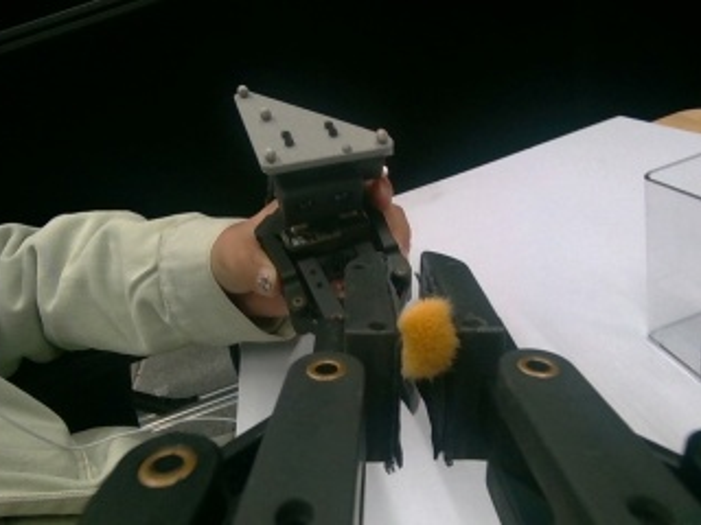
> i need the depth for the orange tuft at (428, 335)
Answer in cm. Answer in a sentence.
The distance from the camera to the orange tuft at (428, 335) is 7.6 centimetres.
> Need to know if point (618, 147) is further from the camera than point (353, 71). (yes/no)
no
> Judging by depth only, is point (314, 197) nearer to the viewer than point (88, 248)? (yes/no)
yes
> How far is the orange tuft at (428, 335) to point (691, 375), in cm? Answer in a sentence.
The direct distance between the orange tuft at (428, 335) and point (691, 375) works out to 23.8 centimetres.
> Quick one: depth of point (235, 130), in cm? Tell me briefly.
Looking through the camera, point (235, 130) is about 84.8 centimetres away.
> Guess how far point (522, 410) is from the lens. Answer in cm. Tell me briefly.
The camera depth at point (522, 410) is 6.1 centimetres.
> Point (691, 375) — depth, in cm? Tell me briefly.
The distance from the camera to point (691, 375) is 24.1 centimetres.
> how far away is point (235, 130) from point (522, 410)
Answer in cm. Answer in a sentence.
Point (235, 130) lies at a distance from point (522, 410) of about 85.8 centimetres.
